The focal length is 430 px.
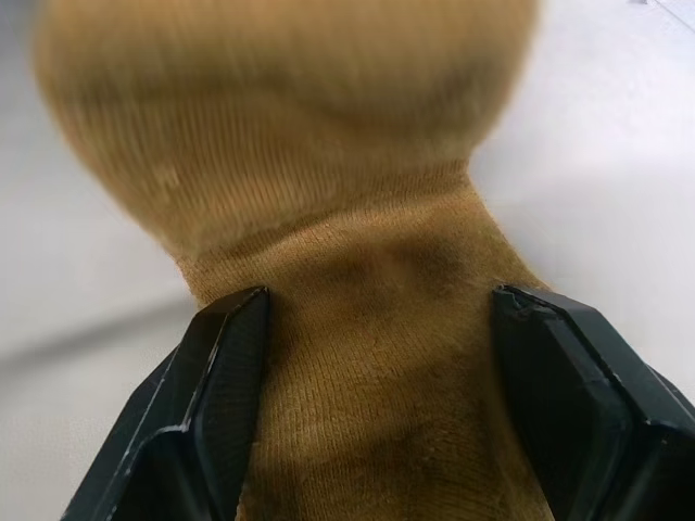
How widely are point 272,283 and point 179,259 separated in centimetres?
2.2

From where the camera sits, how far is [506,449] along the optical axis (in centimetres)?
8.2

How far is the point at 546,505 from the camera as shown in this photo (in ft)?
0.252

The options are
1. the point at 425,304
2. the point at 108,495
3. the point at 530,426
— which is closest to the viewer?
the point at 108,495

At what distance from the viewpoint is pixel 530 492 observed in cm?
7.7

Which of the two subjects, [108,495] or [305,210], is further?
[305,210]

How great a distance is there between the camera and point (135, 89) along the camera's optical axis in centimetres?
6.2

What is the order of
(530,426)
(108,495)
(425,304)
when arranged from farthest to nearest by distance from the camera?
(425,304) > (530,426) > (108,495)

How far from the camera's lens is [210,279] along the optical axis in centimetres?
9.6

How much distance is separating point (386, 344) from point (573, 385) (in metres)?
0.038

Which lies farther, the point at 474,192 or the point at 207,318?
the point at 474,192

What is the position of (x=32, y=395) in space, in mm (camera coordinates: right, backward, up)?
(-69, -94, -30)

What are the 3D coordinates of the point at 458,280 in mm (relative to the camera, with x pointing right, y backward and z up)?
(27, -98, -4)

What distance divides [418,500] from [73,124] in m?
0.087

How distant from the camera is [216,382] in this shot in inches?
2.57

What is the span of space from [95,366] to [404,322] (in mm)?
71

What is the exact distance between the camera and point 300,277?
0.096 meters

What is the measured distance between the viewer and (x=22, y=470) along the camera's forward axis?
0.086 meters

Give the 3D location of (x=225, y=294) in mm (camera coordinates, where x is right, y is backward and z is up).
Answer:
(-25, -94, -7)

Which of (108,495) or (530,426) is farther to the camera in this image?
(530,426)

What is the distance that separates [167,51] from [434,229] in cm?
6.7

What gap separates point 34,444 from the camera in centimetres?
8.9

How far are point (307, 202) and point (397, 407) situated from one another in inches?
1.88
